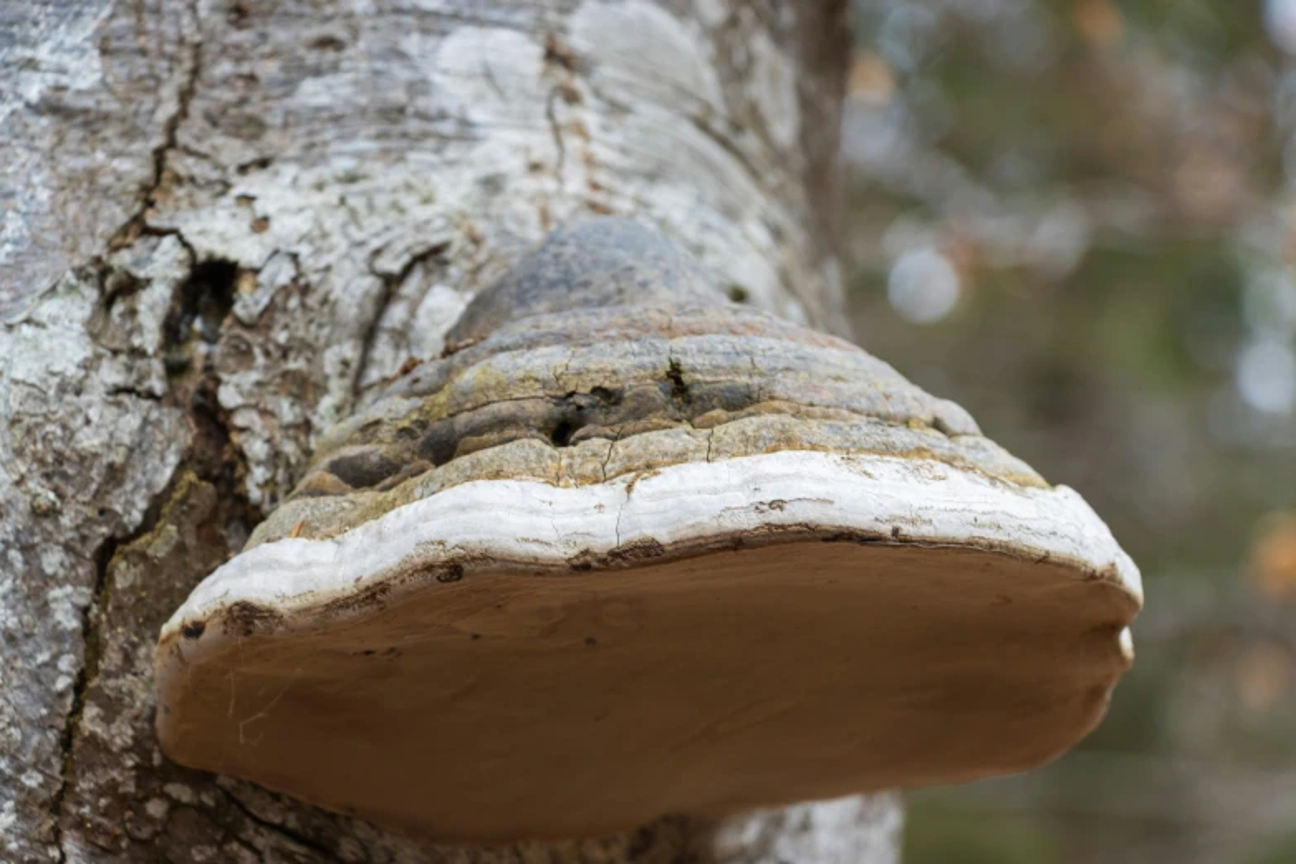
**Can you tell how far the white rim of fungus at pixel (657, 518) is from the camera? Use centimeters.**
about 41.8cm

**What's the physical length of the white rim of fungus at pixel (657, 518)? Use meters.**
about 0.190m

